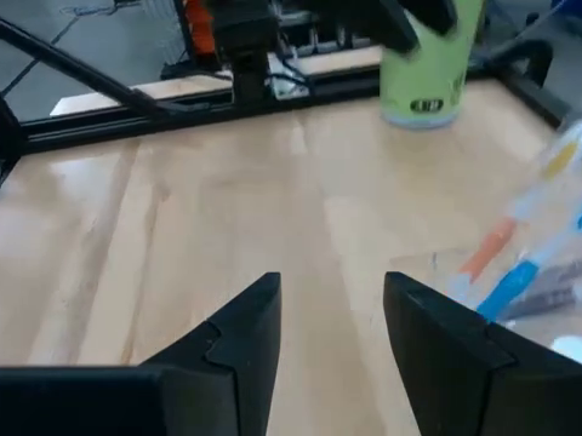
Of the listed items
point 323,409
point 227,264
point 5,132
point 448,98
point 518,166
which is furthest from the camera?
point 5,132

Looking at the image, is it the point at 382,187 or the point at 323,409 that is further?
the point at 382,187

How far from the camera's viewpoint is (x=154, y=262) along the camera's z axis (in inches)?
15.54

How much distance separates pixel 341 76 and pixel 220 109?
0.192 meters

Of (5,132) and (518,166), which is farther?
(5,132)

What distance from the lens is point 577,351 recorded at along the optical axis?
0.617 feet

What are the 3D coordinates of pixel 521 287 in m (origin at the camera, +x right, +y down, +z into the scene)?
(0.121, 0.037, 0.203)

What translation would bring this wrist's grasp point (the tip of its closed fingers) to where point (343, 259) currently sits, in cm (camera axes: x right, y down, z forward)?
(3.8, 2.0, 26.0)

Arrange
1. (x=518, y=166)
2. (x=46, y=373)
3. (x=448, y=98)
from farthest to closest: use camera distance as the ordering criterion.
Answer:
(x=448, y=98) → (x=518, y=166) → (x=46, y=373)

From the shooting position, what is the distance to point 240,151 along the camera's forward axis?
52.1cm

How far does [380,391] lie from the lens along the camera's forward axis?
27.8cm

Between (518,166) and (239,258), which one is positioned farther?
(518,166)

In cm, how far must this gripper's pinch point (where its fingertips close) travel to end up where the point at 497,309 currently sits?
15.1

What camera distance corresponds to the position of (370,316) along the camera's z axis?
1.059ft

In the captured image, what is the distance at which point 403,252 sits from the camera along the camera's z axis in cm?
36.7

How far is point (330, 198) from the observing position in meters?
0.433

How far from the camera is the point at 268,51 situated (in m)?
0.542

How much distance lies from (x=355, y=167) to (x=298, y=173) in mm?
68

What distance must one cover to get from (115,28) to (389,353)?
3980mm

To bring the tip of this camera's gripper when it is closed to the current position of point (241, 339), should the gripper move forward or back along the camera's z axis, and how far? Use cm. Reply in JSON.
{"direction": "back", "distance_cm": 4.3}

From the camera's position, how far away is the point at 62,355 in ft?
1.077

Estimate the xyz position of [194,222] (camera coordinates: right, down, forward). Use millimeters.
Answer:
(-106, 5, 431)

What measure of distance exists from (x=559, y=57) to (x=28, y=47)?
111.62 inches

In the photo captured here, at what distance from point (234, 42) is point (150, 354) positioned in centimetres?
38.2

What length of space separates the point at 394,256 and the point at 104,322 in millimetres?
269

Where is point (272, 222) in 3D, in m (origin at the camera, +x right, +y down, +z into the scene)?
(-0.020, 0.005, 0.417)

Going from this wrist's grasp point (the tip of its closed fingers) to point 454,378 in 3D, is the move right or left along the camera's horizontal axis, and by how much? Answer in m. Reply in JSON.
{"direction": "right", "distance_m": 0.017}
